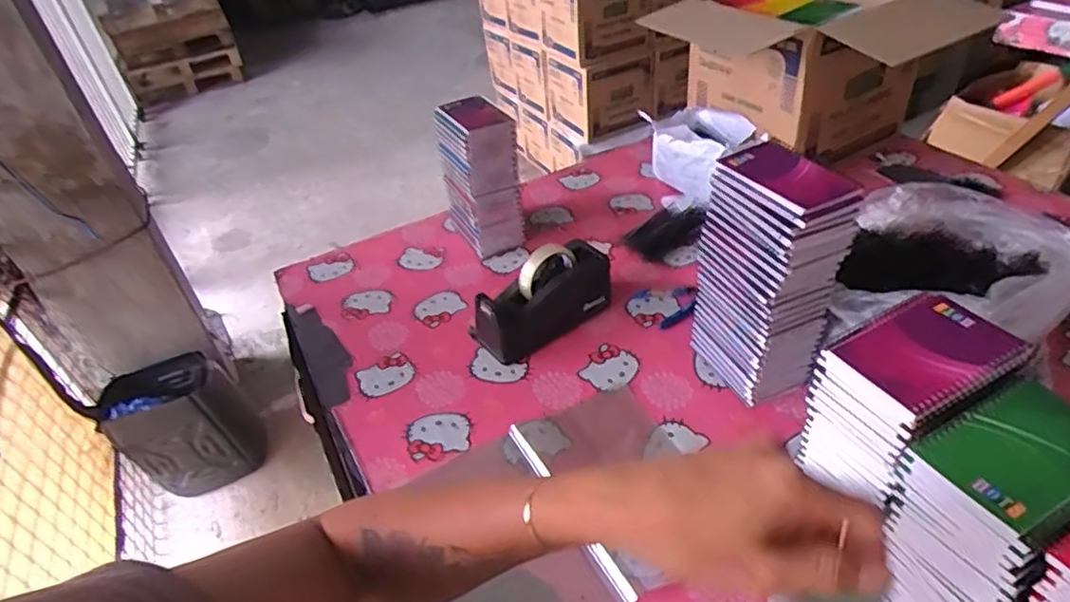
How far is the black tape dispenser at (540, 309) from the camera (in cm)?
89.7
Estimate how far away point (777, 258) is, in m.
0.69
